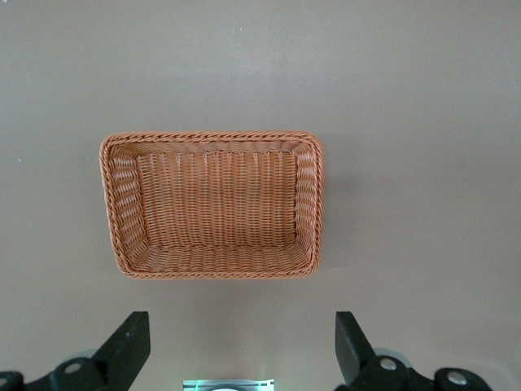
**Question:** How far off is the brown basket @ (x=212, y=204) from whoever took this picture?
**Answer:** Approx. 22.1 in.

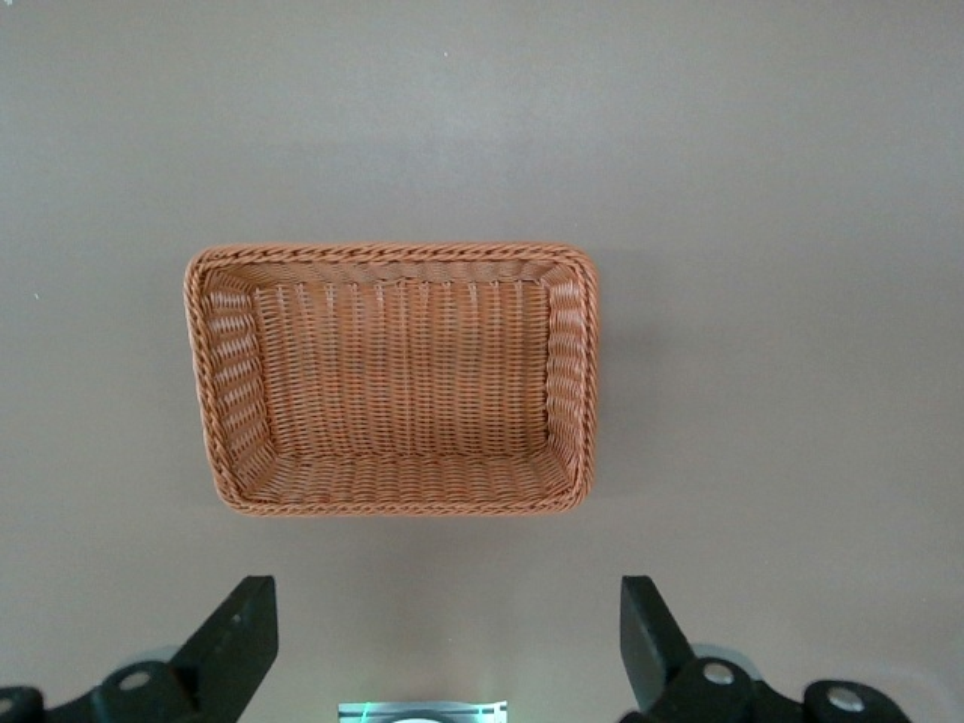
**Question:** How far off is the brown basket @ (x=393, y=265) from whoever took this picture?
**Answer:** Approx. 19.5 in.

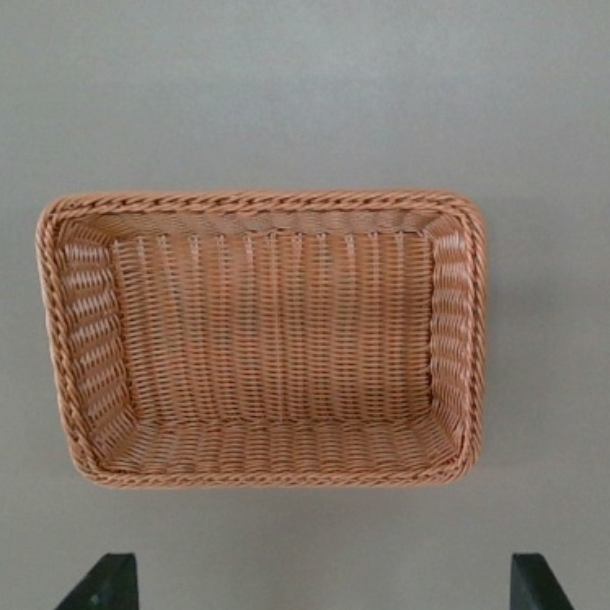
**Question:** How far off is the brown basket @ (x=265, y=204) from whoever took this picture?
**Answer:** Approx. 18.7 in.

